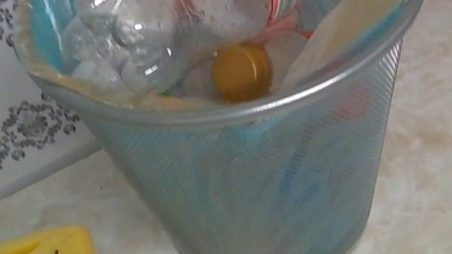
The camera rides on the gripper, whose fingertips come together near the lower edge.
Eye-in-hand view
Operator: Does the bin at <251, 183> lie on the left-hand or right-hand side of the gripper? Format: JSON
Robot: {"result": "left"}
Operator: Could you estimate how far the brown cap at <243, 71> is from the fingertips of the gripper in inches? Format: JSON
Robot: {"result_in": 9}
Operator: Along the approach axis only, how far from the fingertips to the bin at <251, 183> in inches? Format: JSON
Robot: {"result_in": 6}
